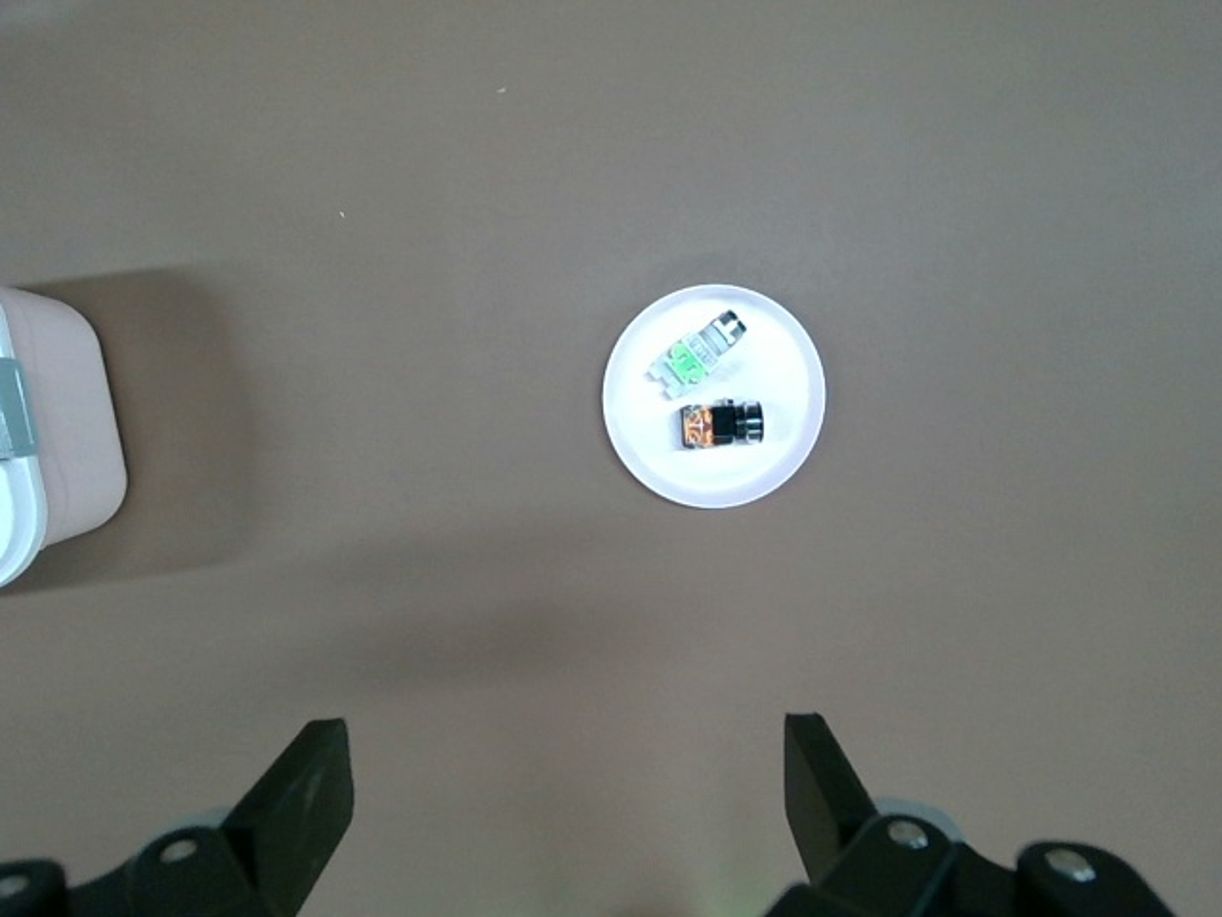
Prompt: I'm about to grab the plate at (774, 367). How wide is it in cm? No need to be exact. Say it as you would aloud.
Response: eighteen centimetres

